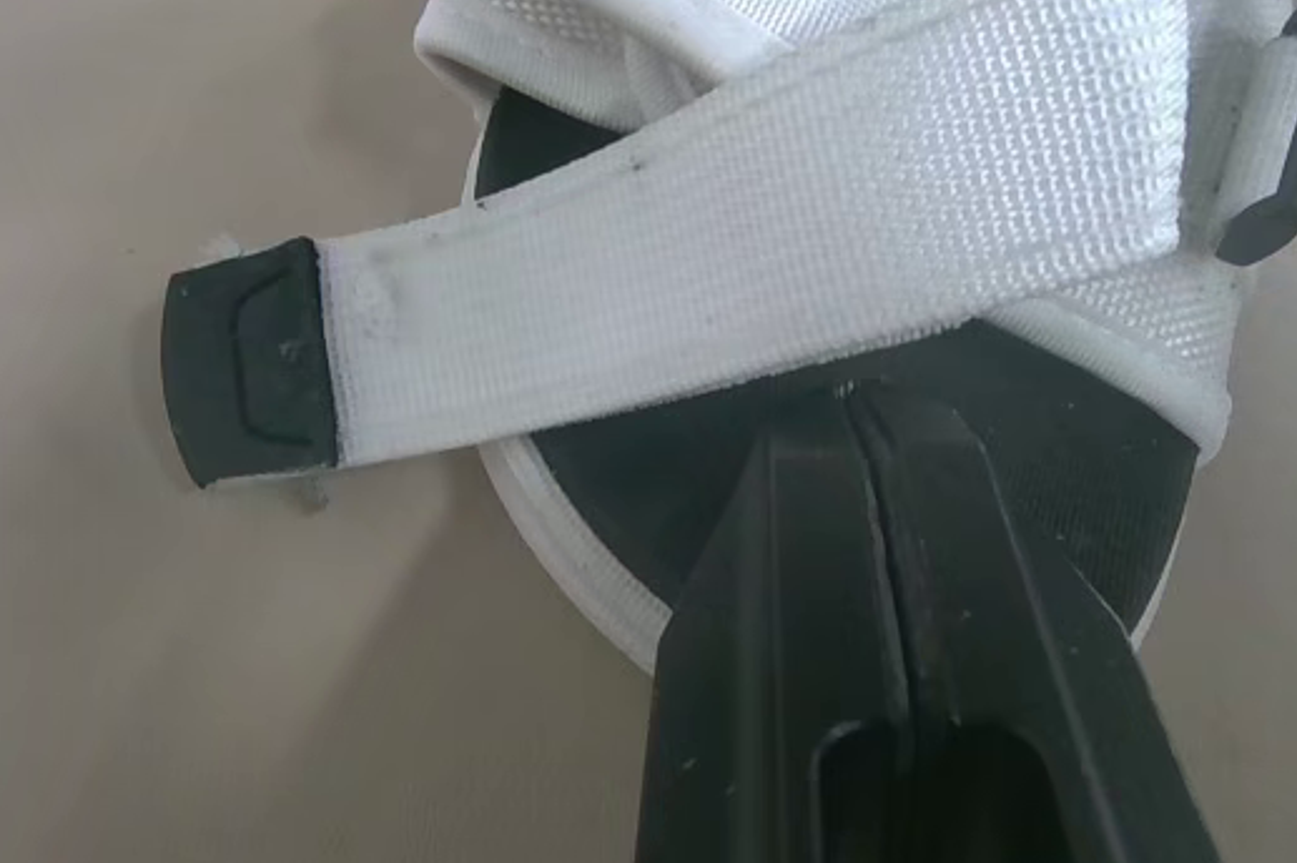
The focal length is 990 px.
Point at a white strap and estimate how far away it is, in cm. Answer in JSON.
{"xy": [969, 151], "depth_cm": 8.7}
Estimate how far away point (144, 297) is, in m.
0.123
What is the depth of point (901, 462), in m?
0.072
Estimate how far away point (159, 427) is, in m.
0.114
